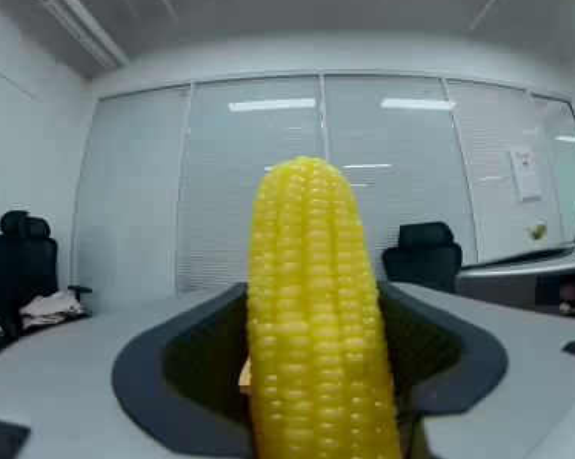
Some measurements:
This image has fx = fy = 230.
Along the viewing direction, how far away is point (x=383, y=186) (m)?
1.524 m.
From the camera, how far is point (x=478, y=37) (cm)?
141.6 cm.
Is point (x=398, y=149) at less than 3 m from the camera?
Yes.
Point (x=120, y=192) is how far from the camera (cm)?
172.5 cm.
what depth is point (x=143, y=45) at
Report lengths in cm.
176.8 cm.
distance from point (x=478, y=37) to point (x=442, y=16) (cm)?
48.2 cm.
